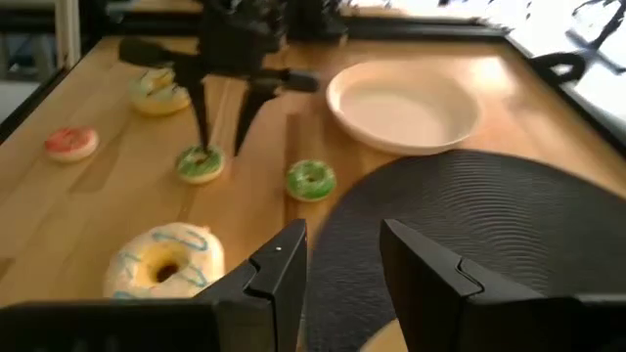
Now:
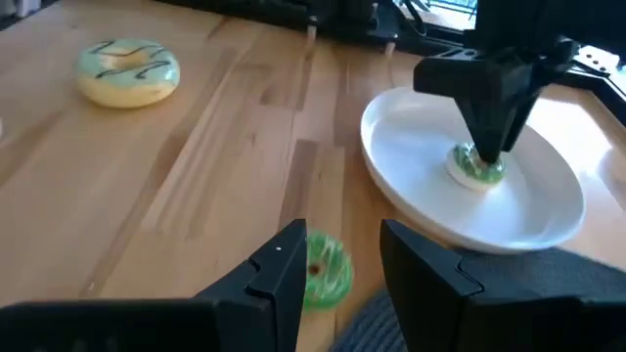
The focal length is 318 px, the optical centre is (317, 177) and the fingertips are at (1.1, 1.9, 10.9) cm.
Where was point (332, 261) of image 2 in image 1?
[319, 172]
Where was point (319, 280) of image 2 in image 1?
[313, 182]
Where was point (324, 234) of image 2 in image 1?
[312, 160]
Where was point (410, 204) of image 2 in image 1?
[373, 137]
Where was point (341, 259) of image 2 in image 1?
[326, 170]
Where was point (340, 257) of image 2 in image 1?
[325, 169]
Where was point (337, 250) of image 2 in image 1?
[322, 166]
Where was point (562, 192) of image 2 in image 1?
[467, 111]
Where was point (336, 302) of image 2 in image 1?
[326, 193]
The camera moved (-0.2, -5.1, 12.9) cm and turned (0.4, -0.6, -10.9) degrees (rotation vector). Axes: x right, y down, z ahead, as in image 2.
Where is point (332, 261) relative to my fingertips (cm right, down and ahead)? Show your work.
Match in image 1: (319, 172)
Lens distortion: small
Without the rotation = (319, 172) rotated by (-0.4, 0.6, 10.9) degrees = (323, 175)
Parallax in y = 175 - 261 = -86 px
Pixels from centre = 175 - 177 = -2 px
Depth = (focal length * move down - pixels from centre * move ahead) / parallax = (318 * (-5.1) - (-2) * 12.9) / (-86) = (-1621.8 - (-25.8)) / (-86) = -1596 / (-86) = 18.6 cm
Right of the camera = (x - centre x) * depth / focal length = (332 - 317) * 18.6 / 318 = 0.9 cm
Down from the camera = (y - centre y) * depth / focal length = (261 - 177) * 18.6 / 318 = 4.9 cm
Offset = (right, down, depth) - fingertips = (0.9, 4.9, 18.6) - (1.1, 1.9, 10.9) = (-0.2, 3.0, 7.7) cm
Between the fingers? no
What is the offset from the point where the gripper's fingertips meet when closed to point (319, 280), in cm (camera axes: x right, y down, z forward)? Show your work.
Match in image 1: (313, 182)
Lens distortion: small
Without the rotation = (313, 182) rotated by (-0.4, 0.6, 10.9) degrees = (315, 184)
Parallax in y = 184 - 280 = -96 px
Pixels from centre = 184 - 177 = 7 px
Depth = (focal length * move down - pixels from centre * move ahead) / parallax = (318 * (-5.1) - 7 * 12.9) / (-96) = (-1621.8 - 90.3) / (-96) = -1712.1 / (-96) = 17.8 cm
Right of the camera = (x - centre x) * depth / focal length = (319 - 317) * 17.8 / 318 = 0.1 cm
Down from the camera = (y - centre y) * depth / focal length = (280 - 177) * 17.8 / 318 = 5.8 cm
Offset = (right, down, depth) - fingertips = (0.1, 5.8, 17.8) - (1.1, 1.9, 10.9) = (-1.0, 3.9, 6.9) cm
Between the fingers? no
